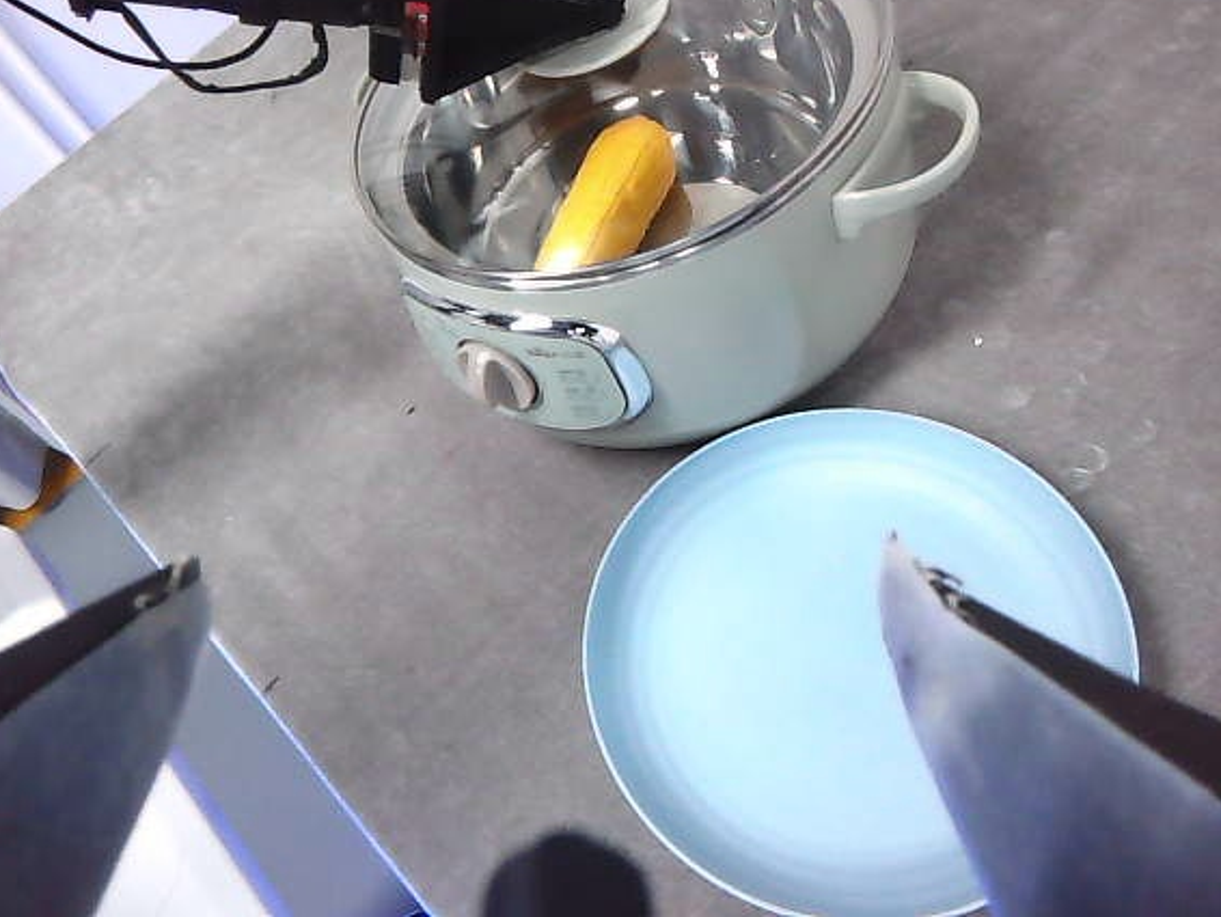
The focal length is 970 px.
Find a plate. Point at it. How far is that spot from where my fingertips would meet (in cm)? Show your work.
Where the fingertips would meet: at (551, 583), depth ≈ 13.4 cm
Plate: at (859, 637), depth ≈ 38.7 cm
Ahead = object depth − fingertip depth = 38.7 − 13.4 = 25.3 cm
Right of the fingertips ≈ 12.2 cm
Down from the fingertips ≈ 7.0 cm
Total distance = √(ahead² + right² + down²) = √(25.3² + 12.2² + 7.0²) = 28.9 cm
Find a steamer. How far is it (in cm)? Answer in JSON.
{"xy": [753, 313], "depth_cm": 38.5}
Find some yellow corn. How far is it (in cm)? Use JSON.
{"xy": [602, 195], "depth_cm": 46.5}
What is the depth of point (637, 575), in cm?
42.4
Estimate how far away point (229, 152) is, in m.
0.754
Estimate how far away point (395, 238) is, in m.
0.414
